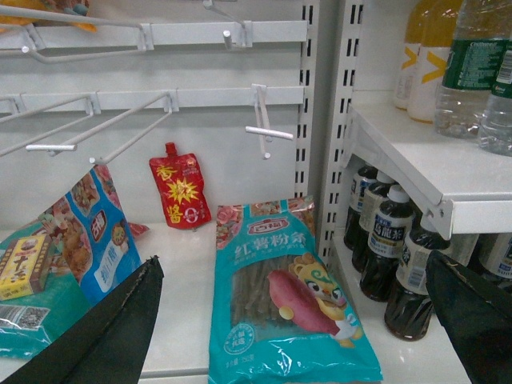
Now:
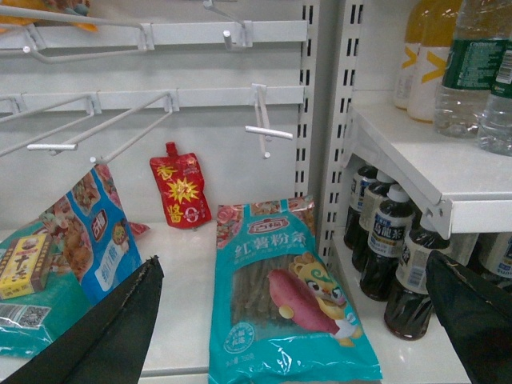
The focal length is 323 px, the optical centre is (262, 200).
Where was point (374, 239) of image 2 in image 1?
[374, 240]
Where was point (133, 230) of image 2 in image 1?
[132, 231]
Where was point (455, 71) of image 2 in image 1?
[455, 71]
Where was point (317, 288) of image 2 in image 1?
[317, 289]
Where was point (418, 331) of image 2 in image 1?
[419, 332]
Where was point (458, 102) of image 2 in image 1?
[459, 103]
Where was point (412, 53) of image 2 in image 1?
[412, 53]
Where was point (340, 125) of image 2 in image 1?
[340, 125]
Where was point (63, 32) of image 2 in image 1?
[62, 32]
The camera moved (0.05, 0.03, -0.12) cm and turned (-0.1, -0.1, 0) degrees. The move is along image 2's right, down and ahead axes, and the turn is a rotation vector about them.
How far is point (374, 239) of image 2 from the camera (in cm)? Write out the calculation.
Match in image 1: (374, 240)
Lens distortion: small
Without the rotation = (374, 240) rotated by (0.1, 0.1, 0) degrees = (375, 239)
Shift in x = 375 - 374 = 1 px, too small to triangulate
Depth by eye ≈ 51.9 cm
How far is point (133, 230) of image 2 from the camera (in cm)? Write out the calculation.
Match in image 1: (132, 231)
Lens distortion: small
Without the rotation = (132, 231) rotated by (0.1, 0.1, 0) degrees = (133, 230)
Shift in x = 133 - 133 = 0 px, too small to triangulate
Depth by eye ≈ 60.7 cm
